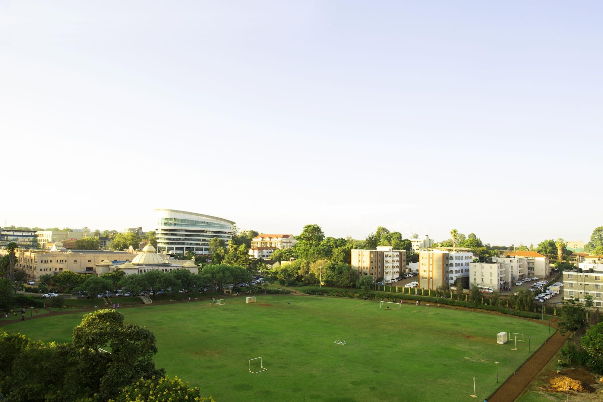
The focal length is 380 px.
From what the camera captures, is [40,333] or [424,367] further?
[40,333]

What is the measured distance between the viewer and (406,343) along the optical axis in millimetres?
46000

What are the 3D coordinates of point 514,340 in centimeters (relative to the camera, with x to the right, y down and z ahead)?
(2689, 1766, 4809)

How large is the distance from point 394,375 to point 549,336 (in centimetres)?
2908

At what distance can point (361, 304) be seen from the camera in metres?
78.2

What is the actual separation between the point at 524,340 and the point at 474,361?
1398cm

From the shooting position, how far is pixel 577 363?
36969 mm

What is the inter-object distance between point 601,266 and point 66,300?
99855mm

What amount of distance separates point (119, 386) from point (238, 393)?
10.7 meters

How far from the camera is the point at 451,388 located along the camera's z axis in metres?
31.2

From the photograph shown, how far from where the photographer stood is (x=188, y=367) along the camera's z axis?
35219 mm

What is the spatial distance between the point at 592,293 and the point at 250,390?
63.2 meters

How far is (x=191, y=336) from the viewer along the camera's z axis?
47.3 m

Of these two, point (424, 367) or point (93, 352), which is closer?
point (93, 352)

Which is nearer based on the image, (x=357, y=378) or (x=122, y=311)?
(x=357, y=378)

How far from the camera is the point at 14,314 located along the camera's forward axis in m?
56.0

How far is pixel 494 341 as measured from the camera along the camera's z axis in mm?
46969

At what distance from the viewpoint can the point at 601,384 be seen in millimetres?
32281

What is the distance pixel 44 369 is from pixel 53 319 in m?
39.3

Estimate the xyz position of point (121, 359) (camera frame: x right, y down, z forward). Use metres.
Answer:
(-10.58, 9.31, 22.41)

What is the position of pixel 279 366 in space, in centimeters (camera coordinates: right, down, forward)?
(-210, 1570, 3612)

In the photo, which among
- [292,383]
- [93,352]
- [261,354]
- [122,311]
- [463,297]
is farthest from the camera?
[463,297]

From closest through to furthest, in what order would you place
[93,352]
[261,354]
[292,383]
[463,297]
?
1. [93,352]
2. [292,383]
3. [261,354]
4. [463,297]
